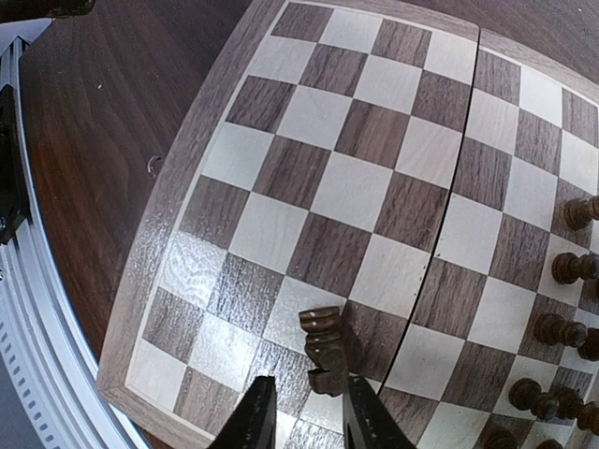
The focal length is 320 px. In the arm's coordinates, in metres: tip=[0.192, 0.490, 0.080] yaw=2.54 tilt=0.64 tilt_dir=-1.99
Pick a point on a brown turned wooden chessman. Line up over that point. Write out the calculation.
Brown turned wooden chessman: pixel (325, 350)
Going straight down, the gripper lands at: (318, 372)
Error right in the picture: about 0.003 m
Error up in the picture: about 0.009 m
Picture right, in the arm's axes = (cos(yaw), sin(yaw)) = (cos(2.54), sin(2.54)) = (-0.824, 0.566)
Picture up, in the arm's axes = (-sin(yaw), cos(yaw)) = (-0.566, -0.824)
Move = error right * picture right + error up * picture up = 0.003 * (-0.824, 0.566) + 0.009 * (-0.566, -0.824) = (-0.008, -0.006) m
Goal = tip + move = (0.192, 0.490) + (-0.008, -0.006) = (0.184, 0.484) m
Length of the move = sqrt((-0.008)^2 + (-0.006)^2) = 0.010 m
Lined up already (within 0.02 m)? 0.010 < 0.02, so yes
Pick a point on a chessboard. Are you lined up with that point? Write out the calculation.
Chessboard: pixel (387, 166)
Going straight down, the gripper lands at: (318, 372)
Error right in the picture: about 0.034 m
Error up in the picture: about 0.089 m
Picture right, in the arm's axes = (cos(yaw), sin(yaw)) = (cos(2.54), sin(2.54)) = (-0.824, 0.566)
Picture up, in the arm's axes = (-sin(yaw), cos(yaw)) = (-0.566, -0.824)
Move = error right * picture right + error up * picture up = 0.034 * (-0.824, 0.566) + 0.089 * (-0.566, -0.824) = (-0.078, -0.054) m
Goal = tip + move = (0.192, 0.490) + (-0.078, -0.054) = (0.114, 0.436) m
Length of the move = sqrt((-0.078)^2 + (-0.054)^2) = 0.095 m
Lined up (within 0.02 m)? 0.095 >= 0.02, so no
